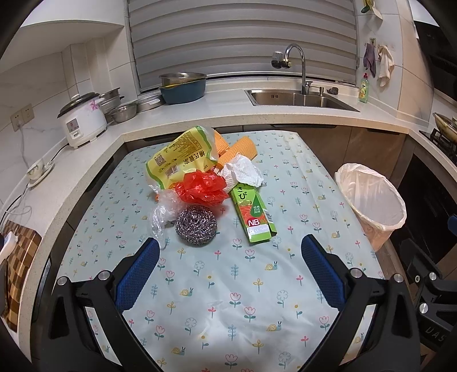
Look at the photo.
the green cardboard carton aperture needed ... 5 centimeters.
farther of the green cardboard carton and the floral-print tablecloth table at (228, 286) ... The green cardboard carton.
grip width for the grey steel-wool scrubber ball ... 7 centimeters.
